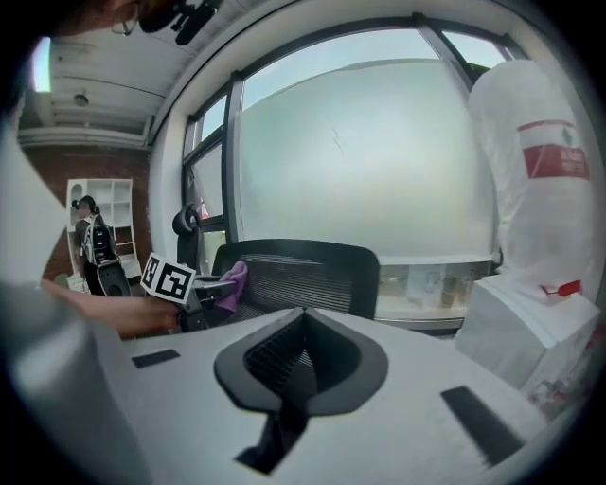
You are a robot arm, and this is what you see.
Q1. What's the camera depth reading for the spot at column 242, row 217? Reply in plain English.
A1. The camera is 106.6 cm from the spot at column 242, row 217.

Q2. dist the cloth seen at column 229, row 301 to the spot at column 376, row 260? Reply in plain English.
A2. Best guess: 32.8 cm.

Q3. Please identify which of the cloth seen at column 229, row 301 and the spot at column 393, row 170 is nearest the camera. Reply in plain English.
A3. The cloth seen at column 229, row 301.

